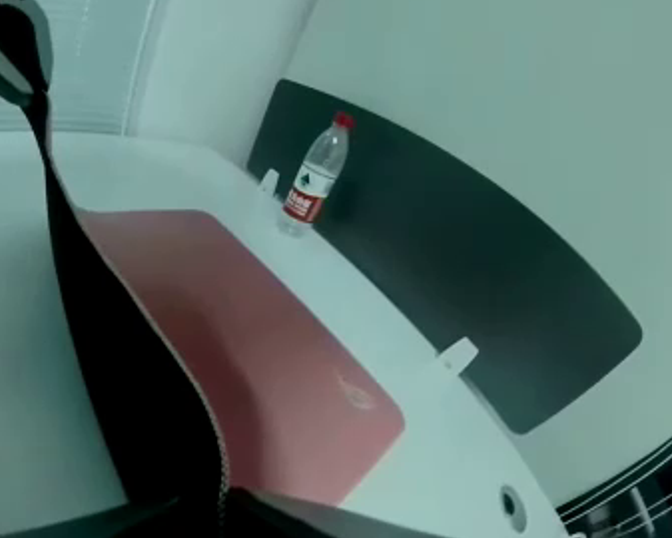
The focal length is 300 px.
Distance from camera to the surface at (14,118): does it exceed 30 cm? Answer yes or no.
yes
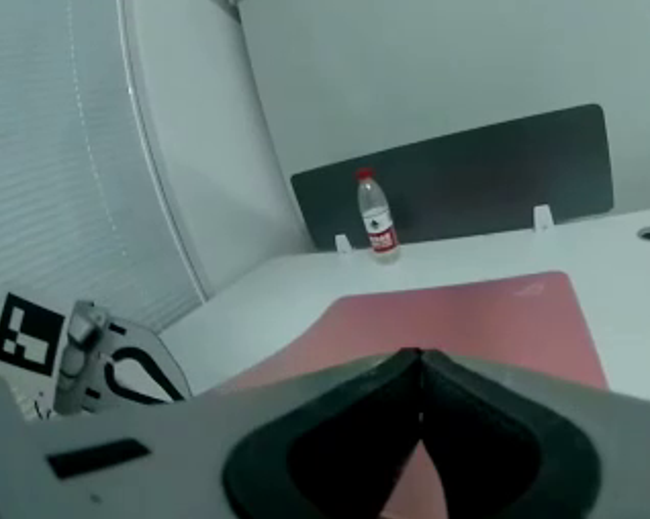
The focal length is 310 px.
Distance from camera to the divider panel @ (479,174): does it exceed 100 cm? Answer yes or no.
no
